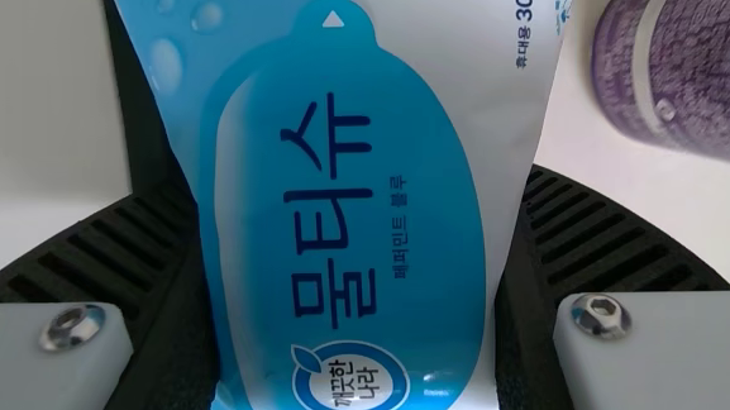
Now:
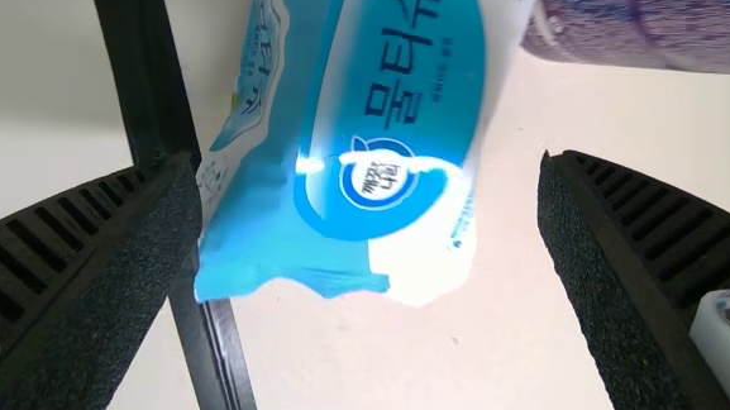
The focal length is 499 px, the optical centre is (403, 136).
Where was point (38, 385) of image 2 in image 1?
on the gripper
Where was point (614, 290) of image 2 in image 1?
on the gripper
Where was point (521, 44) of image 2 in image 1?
[612, 123]
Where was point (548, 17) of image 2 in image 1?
[655, 99]
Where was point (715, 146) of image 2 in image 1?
out of view
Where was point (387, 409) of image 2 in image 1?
out of view
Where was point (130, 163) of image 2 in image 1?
hidden
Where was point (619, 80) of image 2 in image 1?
[726, 167]
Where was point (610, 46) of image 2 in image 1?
out of view
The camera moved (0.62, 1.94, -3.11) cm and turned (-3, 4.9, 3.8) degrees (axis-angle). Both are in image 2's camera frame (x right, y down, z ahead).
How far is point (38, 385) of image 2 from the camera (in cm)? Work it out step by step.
Same point in image 1: it moves with the camera, so can't triangulate
Estimated depth ≈ 6.2 cm
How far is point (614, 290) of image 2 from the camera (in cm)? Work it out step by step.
Same point in image 1: it moves with the camera, so can't triangulate
Estimated depth ≈ 7.6 cm
